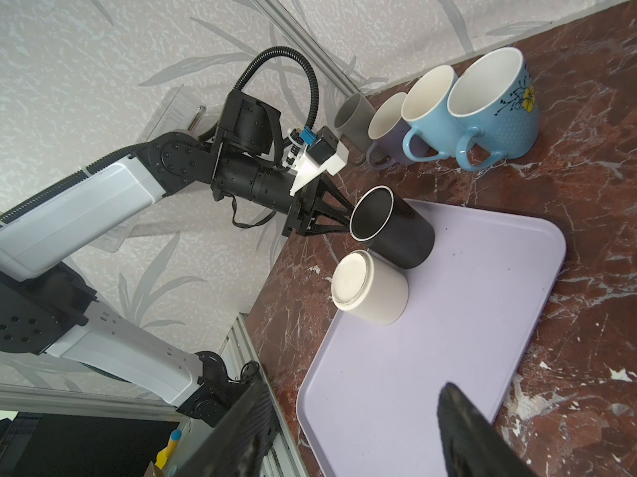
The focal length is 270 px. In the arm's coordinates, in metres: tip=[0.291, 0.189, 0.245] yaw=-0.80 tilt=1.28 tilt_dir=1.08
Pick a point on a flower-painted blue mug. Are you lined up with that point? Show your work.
Flower-painted blue mug: pixel (504, 123)
Where the gripper would land, going straight down: (546, 437)
Gap right in the picture: about 0.090 m (measured in the arm's xy plane; from this camera angle, the point appears left of the landing spot)
Gap up in the picture: about 0.259 m
Picture right, in the arm's axes = (cos(yaw), sin(yaw)) = (cos(-0.80), sin(-0.80)) = (0.697, -0.717)
Picture up, in the arm's axes = (-sin(yaw), cos(yaw)) = (0.717, 0.697)
Move = gap right * picture right + gap up * picture up = 0.090 * (0.697, -0.717) + 0.259 * (0.717, 0.697) = (0.248, 0.116) m
New position = tip + move = (0.291, 0.189) + (0.248, 0.116) = (0.539, 0.305) m
Length of the move = sqrt(0.248^2 + 0.116^2) = 0.274 m
Lined up (within 0.02 m)? 0.274 >= 0.02, so no
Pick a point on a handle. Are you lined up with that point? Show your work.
Handle: pixel (413, 131)
Where the gripper would land, going straight down: (546, 437)
Gap right in the picture: about -0.003 m
Gap up in the picture: about 0.330 m
Picture right, in the arm's axes = (cos(yaw), sin(yaw)) = (cos(-0.80), sin(-0.80)) = (0.697, -0.717)
Picture up, in the arm's axes = (-sin(yaw), cos(yaw)) = (0.717, 0.697)
Move = gap right * picture right + gap up * picture up = -0.003 * (0.697, -0.717) + 0.330 * (0.717, 0.697) = (0.235, 0.232) m
New position = tip + move = (0.291, 0.189) + (0.235, 0.232) = (0.526, 0.421) m
Length of the move = sqrt(0.235^2 + 0.232^2) = 0.330 m
Lined up (within 0.02 m)? 0.330 >= 0.02, so no
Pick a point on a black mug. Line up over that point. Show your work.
Black mug: pixel (387, 225)
Where the gripper would land, going straight down: (546, 437)
Gap right in the picture: about -0.068 m
Gap up in the picture: about 0.206 m
Picture right, in the arm's axes = (cos(yaw), sin(yaw)) = (cos(-0.80), sin(-0.80)) = (0.697, -0.717)
Picture up, in the arm's axes = (-sin(yaw), cos(yaw)) = (0.717, 0.697)
Move = gap right * picture right + gap up * picture up = -0.068 * (0.697, -0.717) + 0.206 * (0.717, 0.697) = (0.100, 0.192) m
New position = tip + move = (0.291, 0.189) + (0.100, 0.192) = (0.391, 0.381) m
Length of the move = sqrt(0.100^2 + 0.192^2) = 0.216 m
Already lined up (within 0.02 m)? 0.216 >= 0.02, so no
